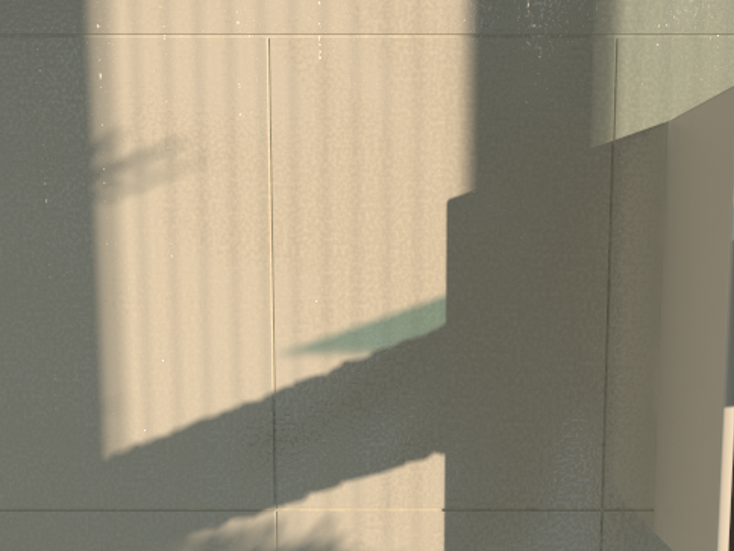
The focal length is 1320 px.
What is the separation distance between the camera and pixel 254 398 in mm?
3275

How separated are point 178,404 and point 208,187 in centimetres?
53

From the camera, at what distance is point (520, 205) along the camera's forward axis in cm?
326

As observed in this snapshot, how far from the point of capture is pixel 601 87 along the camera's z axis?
10.7ft

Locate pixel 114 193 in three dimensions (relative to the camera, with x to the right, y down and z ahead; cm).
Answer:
(-61, -19, 328)

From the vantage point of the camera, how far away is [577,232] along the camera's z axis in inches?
128

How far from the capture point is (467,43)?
326 cm

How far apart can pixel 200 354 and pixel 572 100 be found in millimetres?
1080

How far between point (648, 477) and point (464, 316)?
610mm

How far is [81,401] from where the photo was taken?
3283 millimetres

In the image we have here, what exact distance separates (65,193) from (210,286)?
16.0 inches

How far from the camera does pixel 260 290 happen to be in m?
3.27

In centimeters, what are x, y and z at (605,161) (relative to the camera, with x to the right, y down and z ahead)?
(57, -27, 326)

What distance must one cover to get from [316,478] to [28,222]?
3.06ft

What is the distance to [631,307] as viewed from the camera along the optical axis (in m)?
3.26

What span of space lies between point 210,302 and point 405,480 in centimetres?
65

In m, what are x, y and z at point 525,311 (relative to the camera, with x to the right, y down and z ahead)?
(0.39, 0.09, 3.26)

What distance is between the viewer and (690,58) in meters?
3.25
